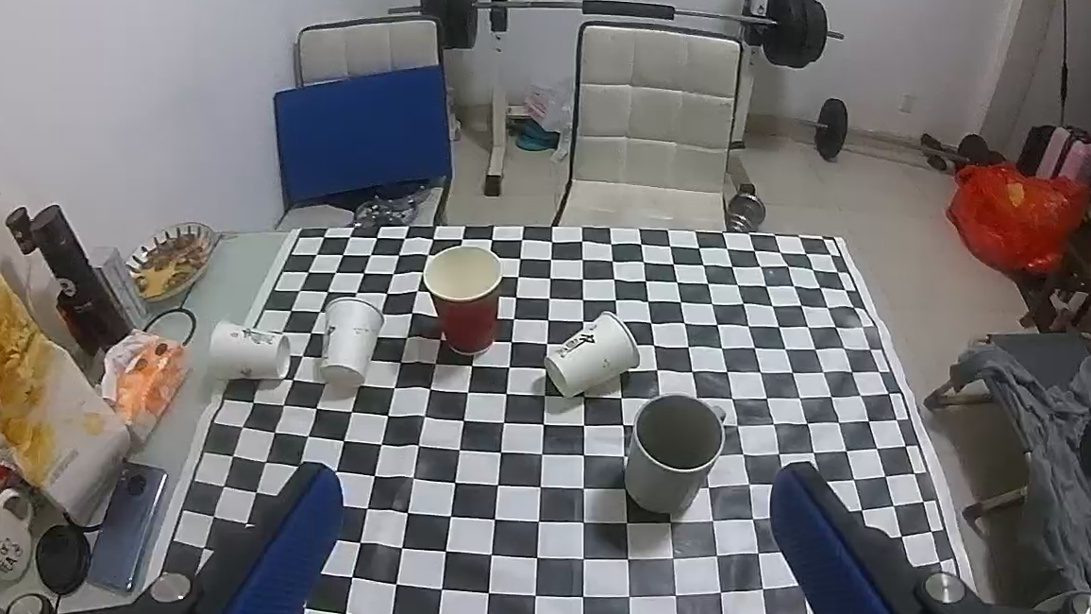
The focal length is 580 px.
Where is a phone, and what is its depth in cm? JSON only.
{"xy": [136, 496], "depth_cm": 50.9}
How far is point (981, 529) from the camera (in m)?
1.164
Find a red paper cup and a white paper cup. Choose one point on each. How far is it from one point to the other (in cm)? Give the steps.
Red paper cup: pixel (461, 279), depth ≈ 62.4 cm
White paper cup: pixel (603, 350), depth ≈ 61.8 cm
Difference in the image plane ≈ 17.0 cm
Depth difference = 62.4 - 61.8 = 0.6 cm
Distance = √(difference in the image plane² + depth difference²) = √(17.0² + 0.6²) = 17.0 cm
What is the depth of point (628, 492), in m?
0.553
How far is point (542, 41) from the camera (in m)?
2.265
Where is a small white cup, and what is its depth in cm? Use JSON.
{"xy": [351, 333], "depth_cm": 62.8}
